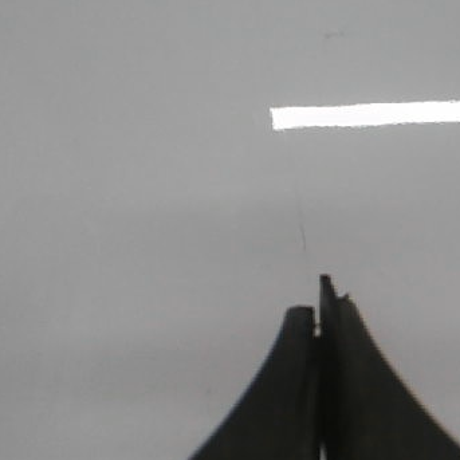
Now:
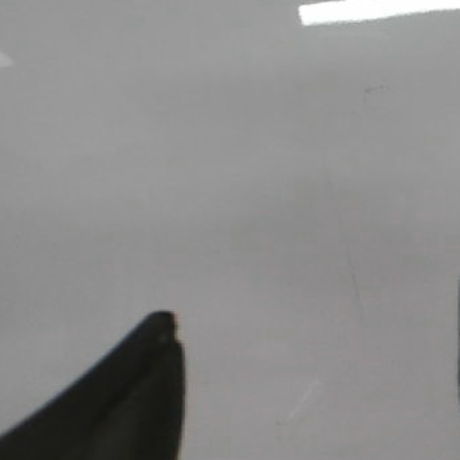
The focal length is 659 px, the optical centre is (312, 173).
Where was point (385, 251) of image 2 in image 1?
[337, 198]
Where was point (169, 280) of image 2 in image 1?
[108, 219]
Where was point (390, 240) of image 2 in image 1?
[343, 187]
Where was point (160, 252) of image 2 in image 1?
[101, 189]
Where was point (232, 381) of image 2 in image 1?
[164, 334]
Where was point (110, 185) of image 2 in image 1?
[57, 115]
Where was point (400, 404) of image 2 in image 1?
hidden
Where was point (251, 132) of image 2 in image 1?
[209, 68]
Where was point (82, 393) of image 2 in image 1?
on the gripper
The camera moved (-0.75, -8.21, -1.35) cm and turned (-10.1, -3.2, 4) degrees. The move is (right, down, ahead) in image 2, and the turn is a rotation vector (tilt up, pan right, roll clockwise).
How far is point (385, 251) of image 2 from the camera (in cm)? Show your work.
Same point in image 1: (337, 198)
Lens distortion: small
Corrected for the turn = (337, 198) rotated by (10.1, 3.2, -4) degrees = (372, 78)
Parallax in y = 78 − 251 = -173 px
Pixels from centre = 78 − 173 = -95 px
Depth = (focal length × move down − pixels from centre × move ahead) ÷ parallax = (659 × (-8.21) − (-95) × (-1.35)) ÷ (-173) = (-5410.39 − 128.25) ÷ (-173) = -5538.64 ÷ (-173) = 32.0 cm
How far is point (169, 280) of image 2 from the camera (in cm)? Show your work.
Same point in image 1: (108, 219)
Lens distortion: small
Corrected for the turn = (108, 219) rotated by (10.1, 3.2, -4) degrees = (147, 115)
Parallax in y = 115 − 280 = -165 px
Pixels from centre = 115 − 173 = -58 px
Depth = (focal length × move down − pixels from centre × move ahead) ÷ parallax = (659 × (-8.21) − (-58) × (-1.35)) ÷ (-165) = (-5410.39 − 78.3) ÷ (-165) = -5488.69 ÷ (-165) = 33.3 cm
